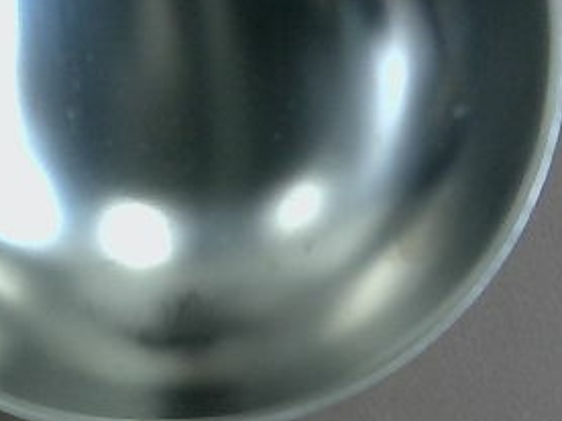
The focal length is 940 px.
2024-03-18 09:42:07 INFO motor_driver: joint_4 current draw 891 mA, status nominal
<question>Give me the range from the camera to the point located at (165, 108). (in cm)</question>
<answer>About 14.1 cm.</answer>
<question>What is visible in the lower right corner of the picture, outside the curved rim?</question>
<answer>A plain greyish surface</answer>
<question>Estimate how far from the lens point (556, 320) is. (in cm)</question>
<answer>About 16.9 cm.</answer>
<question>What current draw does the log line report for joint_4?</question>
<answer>The log line reports a current draw of 891 mA for joint_4.</answer>
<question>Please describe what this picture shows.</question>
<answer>The picture is a close view of part of a shiny, rounded metallic vessel resembling a bowl, with bright reflections on its surface, against a plain greyish background.</answer>
<question>Depth estimate for point (167, 350), please. (in cm)</question>
<answer>About 13.1 cm.</answer>
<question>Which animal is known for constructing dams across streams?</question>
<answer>The beaver</answer>
